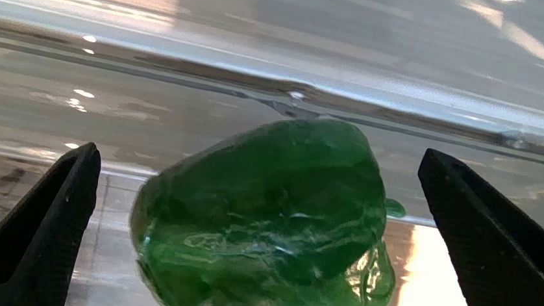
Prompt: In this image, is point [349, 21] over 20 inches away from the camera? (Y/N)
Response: N

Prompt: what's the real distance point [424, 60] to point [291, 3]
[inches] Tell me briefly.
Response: Roughly 3.3 inches in a straight line.

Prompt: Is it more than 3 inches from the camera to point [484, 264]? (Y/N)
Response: Y

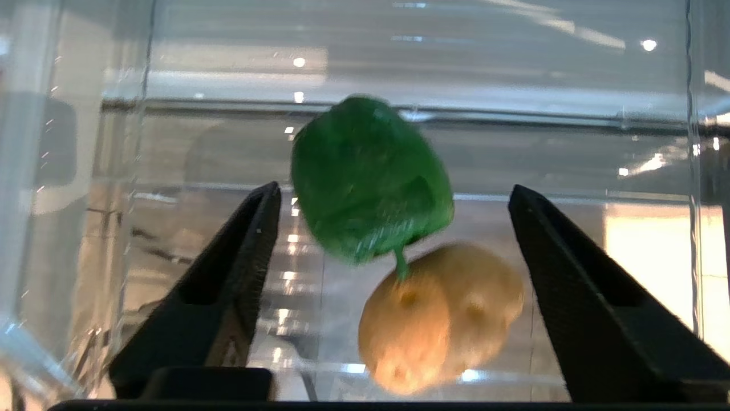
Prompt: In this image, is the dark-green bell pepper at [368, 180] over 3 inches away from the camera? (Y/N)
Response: Y

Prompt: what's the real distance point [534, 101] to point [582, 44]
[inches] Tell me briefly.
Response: Roughly 1.9 inches in a straight line.

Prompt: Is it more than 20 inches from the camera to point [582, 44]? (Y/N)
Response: N

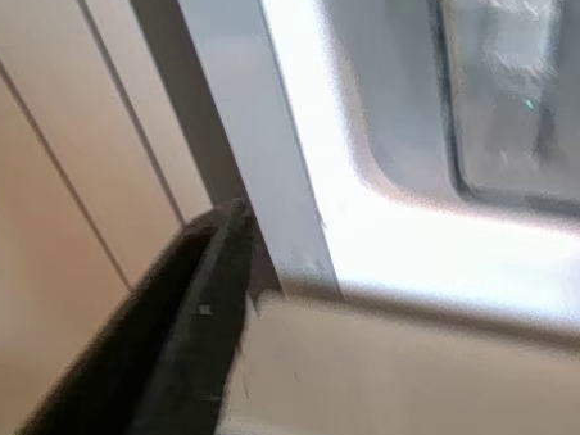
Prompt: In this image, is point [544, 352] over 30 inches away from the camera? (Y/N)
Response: N

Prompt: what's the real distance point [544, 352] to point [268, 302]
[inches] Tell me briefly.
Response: Roughly 4.2 inches in a straight line.

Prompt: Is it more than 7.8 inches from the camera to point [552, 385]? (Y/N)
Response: Y

